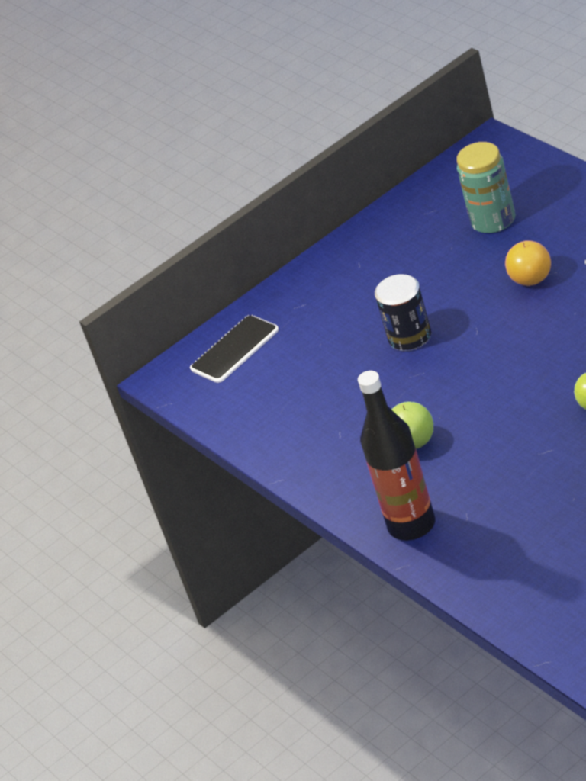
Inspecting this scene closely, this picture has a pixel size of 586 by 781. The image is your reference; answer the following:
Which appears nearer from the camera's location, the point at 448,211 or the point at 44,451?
the point at 448,211

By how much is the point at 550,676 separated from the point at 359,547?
0.42 metres

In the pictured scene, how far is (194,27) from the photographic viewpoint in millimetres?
6012

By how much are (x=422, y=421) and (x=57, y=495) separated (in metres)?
1.33

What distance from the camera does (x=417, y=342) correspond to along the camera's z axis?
3.87m

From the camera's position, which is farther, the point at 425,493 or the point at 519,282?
the point at 519,282

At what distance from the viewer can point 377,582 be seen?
14.358ft

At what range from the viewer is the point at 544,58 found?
5.52m

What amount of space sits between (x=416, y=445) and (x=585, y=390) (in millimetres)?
276

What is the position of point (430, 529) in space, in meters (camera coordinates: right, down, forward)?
(0.209, 0.212, 3.552)

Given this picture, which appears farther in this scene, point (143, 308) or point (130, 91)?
point (130, 91)

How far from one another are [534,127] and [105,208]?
3.349 feet

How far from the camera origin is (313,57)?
5769mm

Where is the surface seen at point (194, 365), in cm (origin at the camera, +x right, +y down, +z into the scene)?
(-16.7, -4.2, 397.2)

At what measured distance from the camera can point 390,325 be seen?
384.7cm

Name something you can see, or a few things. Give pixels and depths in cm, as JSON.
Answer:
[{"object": "phone", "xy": [233, 348], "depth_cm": 398.0}, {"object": "bottle", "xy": [394, 465], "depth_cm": 344.6}]

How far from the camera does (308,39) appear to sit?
229.80 inches

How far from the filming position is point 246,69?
580.2 cm
